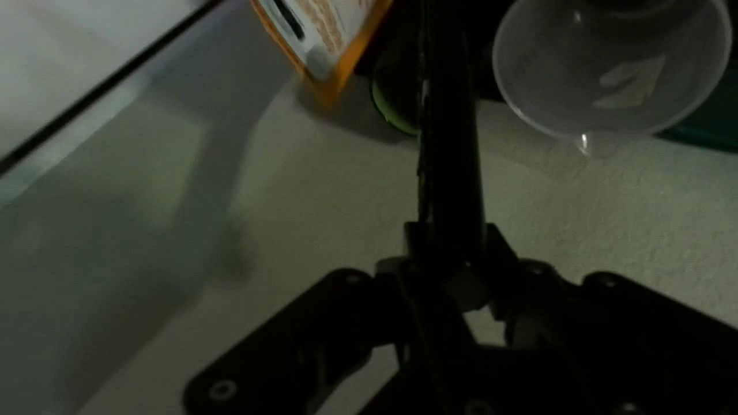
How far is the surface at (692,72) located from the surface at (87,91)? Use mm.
~801 millimeters

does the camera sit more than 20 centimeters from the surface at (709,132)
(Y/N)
Y

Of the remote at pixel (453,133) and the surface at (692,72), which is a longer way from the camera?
The surface at (692,72)

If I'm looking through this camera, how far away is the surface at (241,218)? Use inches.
~18.5 inches

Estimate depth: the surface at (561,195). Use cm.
~39.5 centimeters

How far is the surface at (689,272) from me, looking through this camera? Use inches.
~12.9 inches

